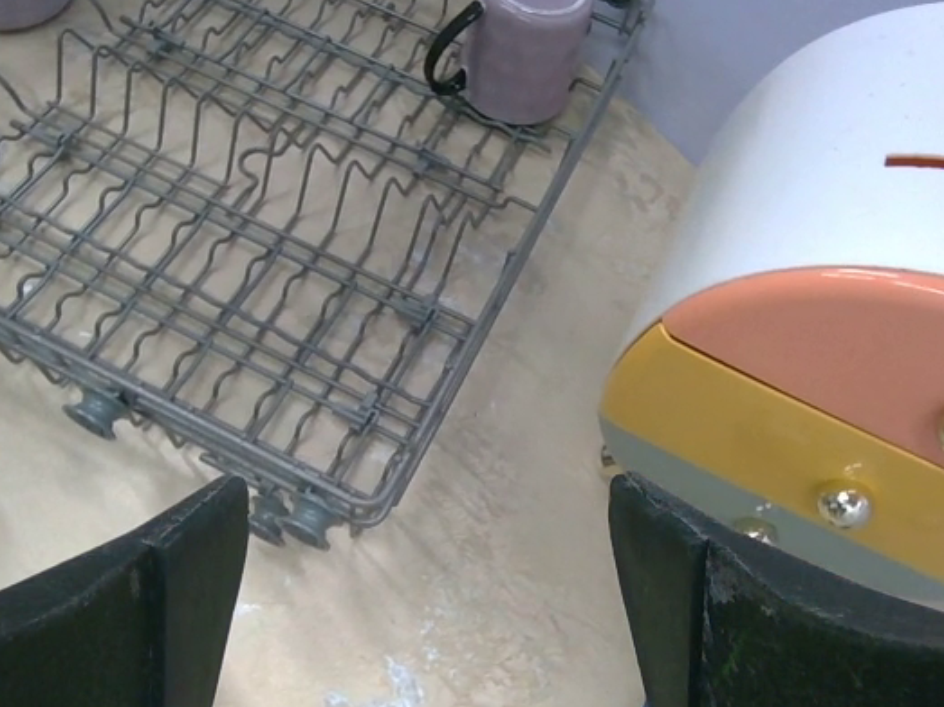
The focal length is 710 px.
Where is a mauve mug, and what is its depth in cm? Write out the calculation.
Location: (526, 18)
Endpoints: (452, 21), (580, 58)
Size in pixels = sqrt((580 - 452)^2 + (58 - 21)^2) = 133 px
True size ≈ 9.5 cm
Distance = focal length * true size / size in pixels = 710 * 9.5 / 133 = 50.7 cm
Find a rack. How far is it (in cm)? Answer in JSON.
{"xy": [246, 240], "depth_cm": 49.3}
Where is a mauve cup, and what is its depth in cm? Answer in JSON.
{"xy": [13, 0], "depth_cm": 52.9}
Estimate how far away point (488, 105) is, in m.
0.54
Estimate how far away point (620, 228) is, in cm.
53.4
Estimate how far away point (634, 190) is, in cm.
55.1
